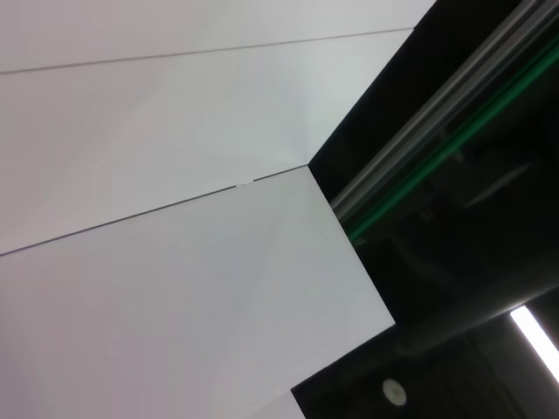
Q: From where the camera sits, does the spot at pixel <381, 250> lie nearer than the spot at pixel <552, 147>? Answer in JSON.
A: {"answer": false}
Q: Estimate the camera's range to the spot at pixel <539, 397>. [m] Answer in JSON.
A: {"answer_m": 2.69}
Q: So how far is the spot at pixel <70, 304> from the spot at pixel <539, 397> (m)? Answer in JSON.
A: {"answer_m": 2.63}
